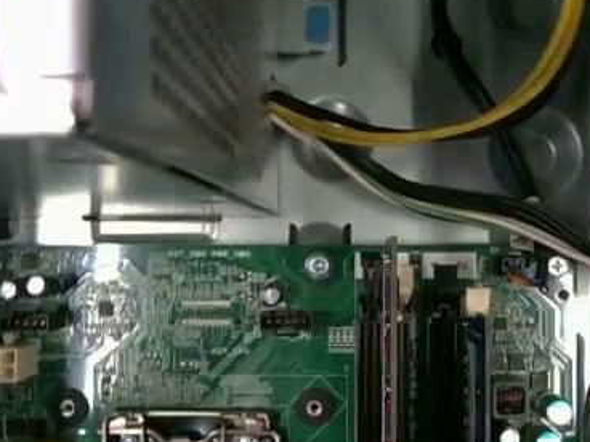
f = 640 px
Question: Estimate depth: the point at (63, 175).
Answer: ~8.6 cm

Question: Range to the point at (145, 282)?
Answer: ~19.9 cm

Question: Please estimate how far the point at (198, 231) lies from the point at (141, 186).
Answer: ~10.4 cm

Question: Tell me how far into the scene the point at (151, 316) sits, measured from the camera.
Answer: ~19.8 cm

Question: Can you see whether the point at (484, 87) or the point at (141, 186) is farther from the camera?
Answer: the point at (484, 87)

Question: Could you tell me how far apart the point at (145, 282) and the point at (484, 87) really are?
Answer: ~12.4 cm

Question: So is the point at (281, 88) further from the camera than 33 cm, would you say? Write 1 for yes and 0 for no.
Answer: 0

Question: Estimate depth: the point at (198, 231).
Answer: ~20.4 cm

